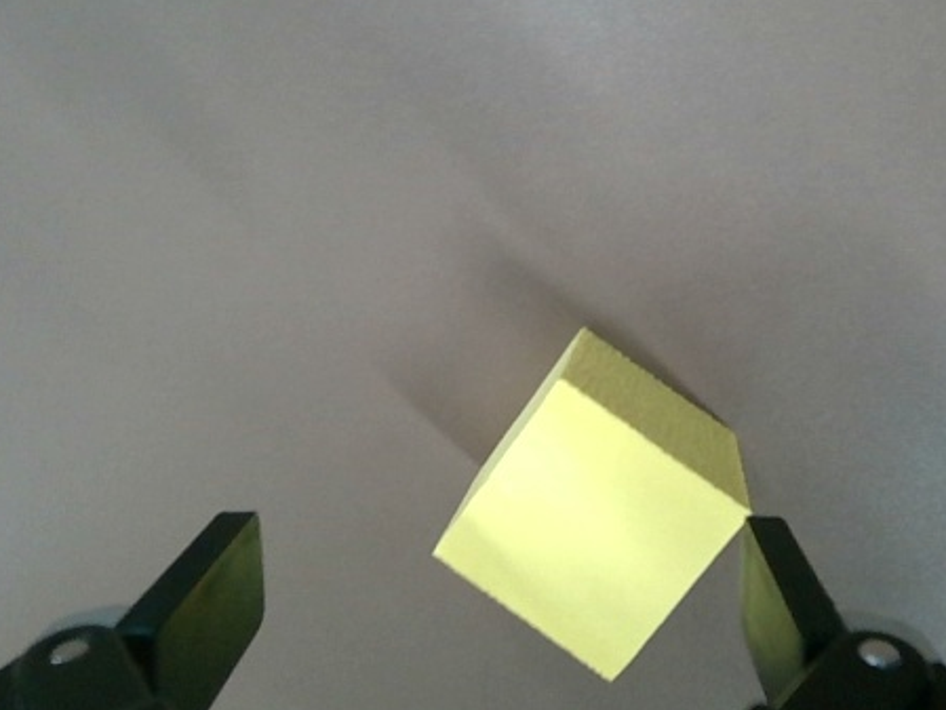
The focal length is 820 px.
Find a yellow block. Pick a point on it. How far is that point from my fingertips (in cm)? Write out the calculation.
Where the fingertips would meet: pixel (501, 562), depth: about 16.4 cm
Yellow block: pixel (599, 529), depth: about 21.4 cm
Ahead = object depth - fingertip depth = 21.4 - 16.4 = 5.0 cm
Right of the fingertips: about 2.3 cm
Down from the fingertips: about 1.0 cm
Distance = sqrt(ahead^2 + right^2 + down^2) = sqrt(5.0^2 + 2.3^2 + 1.0^2) = 5.6 cm
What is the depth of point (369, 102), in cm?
26.7
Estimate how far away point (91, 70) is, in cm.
27.9
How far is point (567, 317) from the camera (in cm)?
26.9
